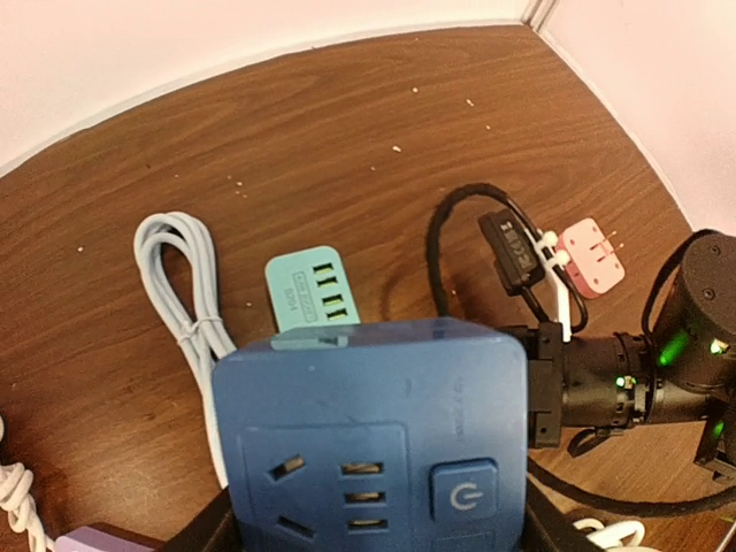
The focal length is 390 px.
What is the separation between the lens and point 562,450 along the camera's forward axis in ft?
0.85

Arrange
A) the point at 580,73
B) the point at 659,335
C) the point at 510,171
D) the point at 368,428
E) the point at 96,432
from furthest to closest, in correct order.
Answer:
the point at 580,73
the point at 510,171
the point at 96,432
the point at 659,335
the point at 368,428

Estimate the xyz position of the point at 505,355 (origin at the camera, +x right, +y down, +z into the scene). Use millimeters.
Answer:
(24, 13, 68)

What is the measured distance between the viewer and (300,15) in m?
0.33

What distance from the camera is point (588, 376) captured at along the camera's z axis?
18.1 centimetres

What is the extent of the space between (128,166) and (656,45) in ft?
2.02

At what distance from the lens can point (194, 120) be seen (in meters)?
0.30

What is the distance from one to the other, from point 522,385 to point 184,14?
39.0cm

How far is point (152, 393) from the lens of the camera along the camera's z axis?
0.739ft

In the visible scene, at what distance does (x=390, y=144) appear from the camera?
326mm

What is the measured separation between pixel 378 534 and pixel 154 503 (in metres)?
0.22

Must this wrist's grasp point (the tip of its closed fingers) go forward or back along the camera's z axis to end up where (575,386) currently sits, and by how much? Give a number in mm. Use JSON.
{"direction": "forward", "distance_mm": 88}

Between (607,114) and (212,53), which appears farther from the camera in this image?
(607,114)

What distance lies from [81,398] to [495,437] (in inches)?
11.02

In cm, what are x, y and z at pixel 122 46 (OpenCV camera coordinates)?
(-23.3, -22.0, 25.3)

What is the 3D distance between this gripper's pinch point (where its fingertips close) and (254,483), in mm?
40

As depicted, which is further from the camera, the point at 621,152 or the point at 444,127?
the point at 621,152

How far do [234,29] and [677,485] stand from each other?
62.3 centimetres

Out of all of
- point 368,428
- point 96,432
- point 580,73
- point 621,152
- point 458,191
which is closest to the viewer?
point 368,428

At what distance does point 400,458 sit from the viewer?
0.216 ft

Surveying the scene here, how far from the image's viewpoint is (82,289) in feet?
0.78

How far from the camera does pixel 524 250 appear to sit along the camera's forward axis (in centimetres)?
22.3

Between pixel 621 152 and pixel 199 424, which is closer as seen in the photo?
pixel 199 424

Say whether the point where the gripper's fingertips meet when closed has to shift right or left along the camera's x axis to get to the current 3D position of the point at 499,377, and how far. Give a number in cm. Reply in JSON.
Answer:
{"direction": "right", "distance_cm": 2.1}

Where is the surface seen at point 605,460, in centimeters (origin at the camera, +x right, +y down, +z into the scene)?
(18.9, 14.3, 26.2)

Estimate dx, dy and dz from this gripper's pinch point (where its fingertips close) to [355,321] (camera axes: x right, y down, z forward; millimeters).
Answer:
(-15, -32, 143)

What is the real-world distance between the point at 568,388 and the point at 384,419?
6.11 inches
